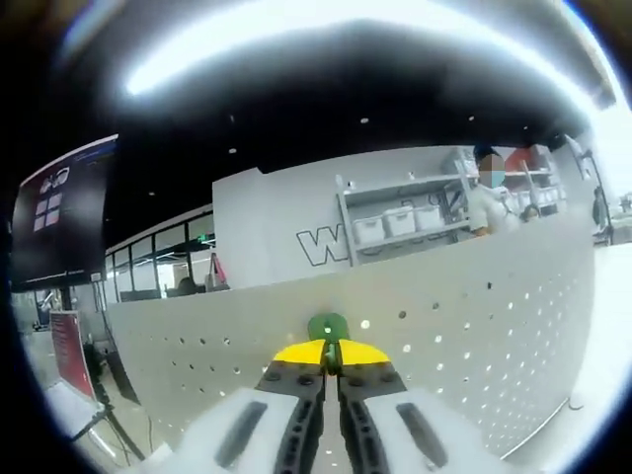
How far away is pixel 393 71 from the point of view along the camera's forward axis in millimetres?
1509

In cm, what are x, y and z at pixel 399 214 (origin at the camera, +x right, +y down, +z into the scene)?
(71.4, -28.0, 201.4)

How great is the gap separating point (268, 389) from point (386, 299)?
0.301 ft

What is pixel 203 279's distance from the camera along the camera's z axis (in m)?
3.23

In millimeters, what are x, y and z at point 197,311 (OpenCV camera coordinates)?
(-103, 54, 134)

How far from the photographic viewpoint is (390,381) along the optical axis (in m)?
0.07

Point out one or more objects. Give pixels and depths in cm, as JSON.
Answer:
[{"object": "white perforated mounting plate", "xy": [444, 336], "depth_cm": 12.2}]

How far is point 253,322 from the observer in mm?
131

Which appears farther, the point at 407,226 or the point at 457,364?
the point at 407,226

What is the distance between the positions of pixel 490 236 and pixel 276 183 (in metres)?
2.88

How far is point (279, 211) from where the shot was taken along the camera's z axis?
2.69 meters

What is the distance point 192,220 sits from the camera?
3366mm

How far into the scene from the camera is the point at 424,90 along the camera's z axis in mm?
1745

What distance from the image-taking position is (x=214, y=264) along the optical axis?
2.41 metres

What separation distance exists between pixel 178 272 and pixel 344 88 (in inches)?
161.81

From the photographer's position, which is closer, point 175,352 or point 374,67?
point 175,352

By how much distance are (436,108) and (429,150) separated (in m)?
0.78

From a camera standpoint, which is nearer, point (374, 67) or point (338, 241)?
point (374, 67)
